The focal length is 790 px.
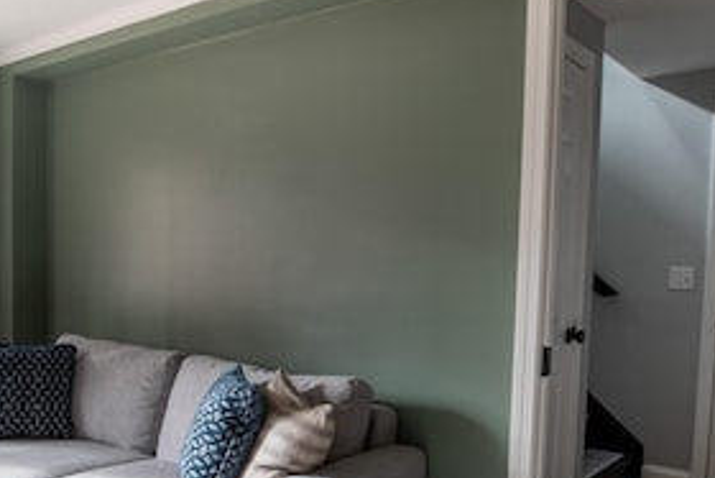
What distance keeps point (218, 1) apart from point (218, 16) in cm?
6

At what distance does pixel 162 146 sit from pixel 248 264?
2.56 ft

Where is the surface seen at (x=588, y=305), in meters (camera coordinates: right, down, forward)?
(1.00, 0.31, 3.73)

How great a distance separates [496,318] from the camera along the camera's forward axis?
8.97 feet

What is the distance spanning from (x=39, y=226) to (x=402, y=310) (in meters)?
2.34

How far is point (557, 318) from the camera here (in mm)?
3355

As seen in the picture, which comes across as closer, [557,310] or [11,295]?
[557,310]

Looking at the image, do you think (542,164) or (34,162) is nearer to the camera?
(542,164)

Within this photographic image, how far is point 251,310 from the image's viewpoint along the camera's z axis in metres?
3.42

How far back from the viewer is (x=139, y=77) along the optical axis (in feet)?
12.7

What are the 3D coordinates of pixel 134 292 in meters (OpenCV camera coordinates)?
(-1.13, 0.27, 3.87)

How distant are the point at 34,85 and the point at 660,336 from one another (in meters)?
3.77

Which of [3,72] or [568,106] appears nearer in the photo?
[568,106]

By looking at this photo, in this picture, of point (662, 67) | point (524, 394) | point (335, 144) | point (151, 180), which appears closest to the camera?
point (524, 394)

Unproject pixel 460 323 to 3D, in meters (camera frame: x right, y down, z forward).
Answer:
(0.34, 0.30, 2.81)

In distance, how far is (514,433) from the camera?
2.65 m

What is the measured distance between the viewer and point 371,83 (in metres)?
3.07

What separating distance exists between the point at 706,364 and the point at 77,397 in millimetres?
3363

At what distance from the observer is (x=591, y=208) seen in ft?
12.1

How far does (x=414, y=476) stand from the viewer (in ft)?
9.02

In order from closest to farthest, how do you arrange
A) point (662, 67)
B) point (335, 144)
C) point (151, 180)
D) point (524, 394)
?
point (524, 394) → point (335, 144) → point (151, 180) → point (662, 67)

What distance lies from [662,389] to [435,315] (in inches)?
94.9

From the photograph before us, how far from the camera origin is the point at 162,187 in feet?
12.3
